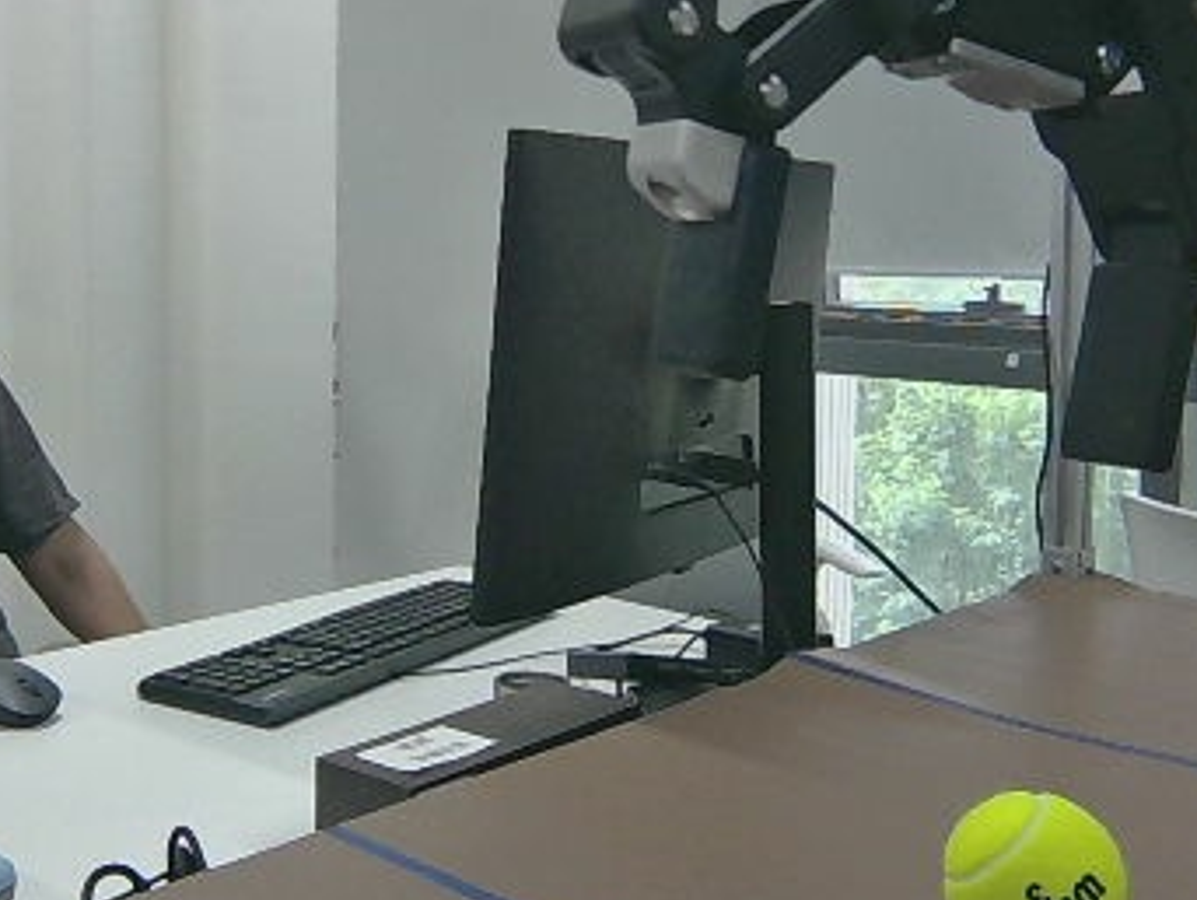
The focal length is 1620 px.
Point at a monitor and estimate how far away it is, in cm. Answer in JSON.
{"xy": [638, 464], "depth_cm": 115.4}
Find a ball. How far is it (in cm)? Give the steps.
Pixel: (1034, 866)
Endpoints: (946, 873), (1127, 893)
Apparent span = sqrt((1127 - 946)^2 + (893 - 873)^2) = 182 px
Real span ≈ 6.6 cm
Depth = focal length * real span / apparent span = 1620 * 6.6 / 182 = 58.7 cm
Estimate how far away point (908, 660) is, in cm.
107.2
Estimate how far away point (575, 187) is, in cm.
104.8
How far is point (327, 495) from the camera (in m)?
2.420
